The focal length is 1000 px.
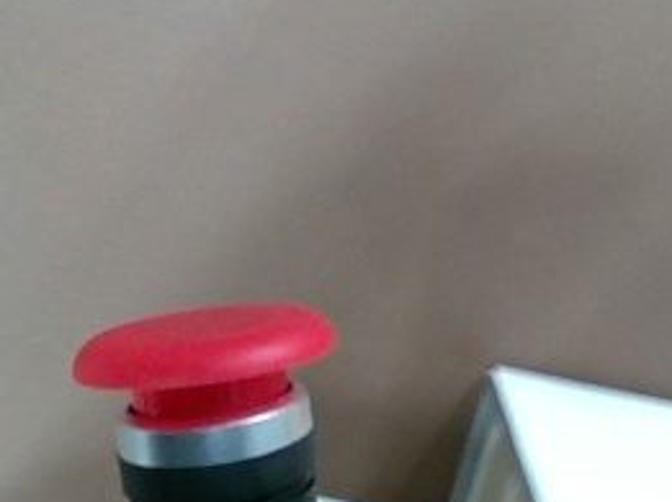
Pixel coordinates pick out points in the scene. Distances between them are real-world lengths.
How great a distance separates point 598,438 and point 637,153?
0.14 metres

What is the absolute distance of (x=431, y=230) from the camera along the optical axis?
1.589 feet

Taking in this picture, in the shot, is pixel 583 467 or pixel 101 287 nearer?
pixel 583 467

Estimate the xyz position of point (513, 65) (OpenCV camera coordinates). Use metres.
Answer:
(0.081, -0.085, 0.458)

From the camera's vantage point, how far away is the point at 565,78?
0.46m

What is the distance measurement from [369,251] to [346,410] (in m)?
0.09

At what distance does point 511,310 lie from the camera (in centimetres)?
49.9

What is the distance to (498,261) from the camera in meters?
0.49

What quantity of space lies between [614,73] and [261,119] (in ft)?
0.54

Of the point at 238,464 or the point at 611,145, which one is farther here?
the point at 611,145

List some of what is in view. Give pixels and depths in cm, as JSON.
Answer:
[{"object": "red button", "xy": [209, 390], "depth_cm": 14.5}]

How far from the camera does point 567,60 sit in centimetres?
45.8

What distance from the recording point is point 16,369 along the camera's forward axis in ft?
1.65

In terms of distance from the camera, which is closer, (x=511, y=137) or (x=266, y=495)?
(x=266, y=495)

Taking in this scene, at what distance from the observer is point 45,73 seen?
454 mm

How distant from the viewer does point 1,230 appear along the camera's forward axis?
47.9 centimetres

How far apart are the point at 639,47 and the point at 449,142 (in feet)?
0.32

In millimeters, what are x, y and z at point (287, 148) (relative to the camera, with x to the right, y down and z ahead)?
(-23, -48, 468)
